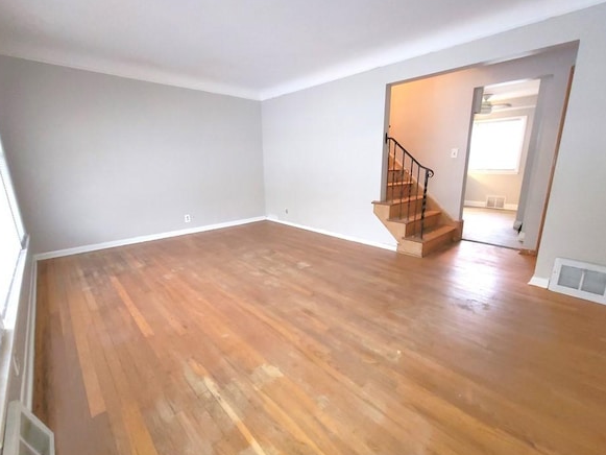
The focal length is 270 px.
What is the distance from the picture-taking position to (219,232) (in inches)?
190

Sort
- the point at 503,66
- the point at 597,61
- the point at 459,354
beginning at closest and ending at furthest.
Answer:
the point at 459,354 < the point at 597,61 < the point at 503,66

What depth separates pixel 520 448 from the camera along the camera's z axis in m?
1.15

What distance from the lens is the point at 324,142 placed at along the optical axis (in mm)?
4382

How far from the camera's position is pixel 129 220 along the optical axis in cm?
413

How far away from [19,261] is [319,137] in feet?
12.8

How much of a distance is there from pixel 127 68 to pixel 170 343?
384cm

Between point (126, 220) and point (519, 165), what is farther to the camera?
point (519, 165)

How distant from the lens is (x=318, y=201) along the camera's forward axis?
15.4 ft

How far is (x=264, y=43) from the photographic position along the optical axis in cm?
311

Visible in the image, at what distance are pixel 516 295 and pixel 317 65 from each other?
3.68m

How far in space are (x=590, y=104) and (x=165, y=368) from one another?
376 centimetres

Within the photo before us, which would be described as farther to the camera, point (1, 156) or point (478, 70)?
point (478, 70)

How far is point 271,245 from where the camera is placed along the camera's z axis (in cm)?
404

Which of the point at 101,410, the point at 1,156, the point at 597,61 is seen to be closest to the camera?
the point at 101,410

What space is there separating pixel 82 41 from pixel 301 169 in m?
3.19

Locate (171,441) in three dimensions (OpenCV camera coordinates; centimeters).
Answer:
(-60, 97, 120)

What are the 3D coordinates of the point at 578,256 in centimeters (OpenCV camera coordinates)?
(247, 26, 240)

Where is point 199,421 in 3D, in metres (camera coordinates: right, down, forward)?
(-0.51, 0.95, 1.30)

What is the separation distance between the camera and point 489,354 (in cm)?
173

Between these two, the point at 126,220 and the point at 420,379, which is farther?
the point at 126,220

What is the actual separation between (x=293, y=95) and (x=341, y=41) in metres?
1.76

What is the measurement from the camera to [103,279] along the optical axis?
2.92 metres
